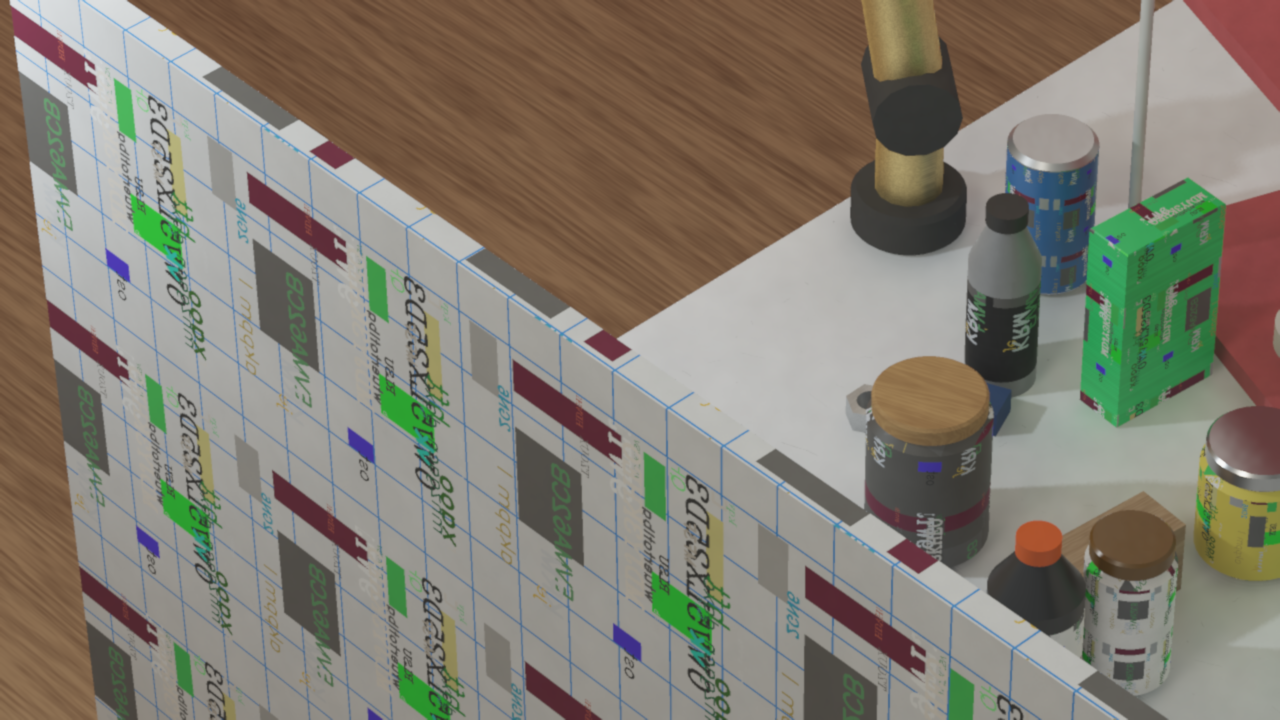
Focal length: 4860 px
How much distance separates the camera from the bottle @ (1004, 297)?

11.1 ft

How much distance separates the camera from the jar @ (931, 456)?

10.6 ft

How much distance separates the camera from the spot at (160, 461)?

10.0 ft

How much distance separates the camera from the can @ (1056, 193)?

11.4 ft

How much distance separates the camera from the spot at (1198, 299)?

11.2 ft

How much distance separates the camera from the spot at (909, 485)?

10.7 ft

